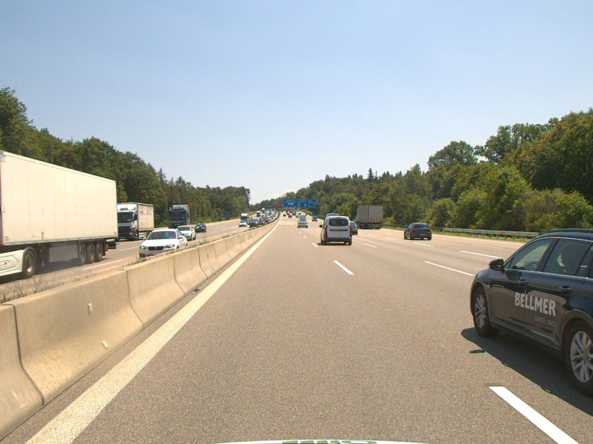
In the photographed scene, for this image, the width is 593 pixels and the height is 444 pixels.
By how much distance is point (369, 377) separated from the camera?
5929 mm

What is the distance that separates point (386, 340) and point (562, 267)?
2.47m

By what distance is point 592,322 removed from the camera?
17.4 feet

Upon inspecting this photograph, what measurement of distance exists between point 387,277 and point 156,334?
9.56 m

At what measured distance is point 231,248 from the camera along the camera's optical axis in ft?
80.7

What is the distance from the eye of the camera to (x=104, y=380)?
570 cm

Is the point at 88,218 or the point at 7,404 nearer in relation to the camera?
the point at 7,404

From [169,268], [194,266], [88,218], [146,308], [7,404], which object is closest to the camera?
[7,404]

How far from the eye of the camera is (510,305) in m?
7.22

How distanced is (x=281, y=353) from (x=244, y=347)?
61cm

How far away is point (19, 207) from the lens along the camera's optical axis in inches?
795

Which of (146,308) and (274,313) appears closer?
(146,308)

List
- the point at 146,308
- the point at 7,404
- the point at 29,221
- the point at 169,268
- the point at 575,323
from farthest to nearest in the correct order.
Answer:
the point at 29,221 > the point at 169,268 > the point at 146,308 > the point at 575,323 > the point at 7,404

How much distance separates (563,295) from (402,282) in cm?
928

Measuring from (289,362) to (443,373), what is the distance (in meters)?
1.62

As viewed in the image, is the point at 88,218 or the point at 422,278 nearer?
the point at 422,278

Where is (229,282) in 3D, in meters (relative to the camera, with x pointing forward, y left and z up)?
(14.77, 1.64, -1.42)

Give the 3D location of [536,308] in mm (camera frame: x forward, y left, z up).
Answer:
(6430, -2574, -883)

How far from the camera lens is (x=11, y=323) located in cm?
471

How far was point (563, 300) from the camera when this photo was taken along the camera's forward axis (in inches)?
230

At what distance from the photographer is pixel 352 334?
8044mm

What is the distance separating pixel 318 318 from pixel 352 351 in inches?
95.3

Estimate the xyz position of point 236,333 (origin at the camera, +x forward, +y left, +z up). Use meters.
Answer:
(8.10, 0.81, -1.44)
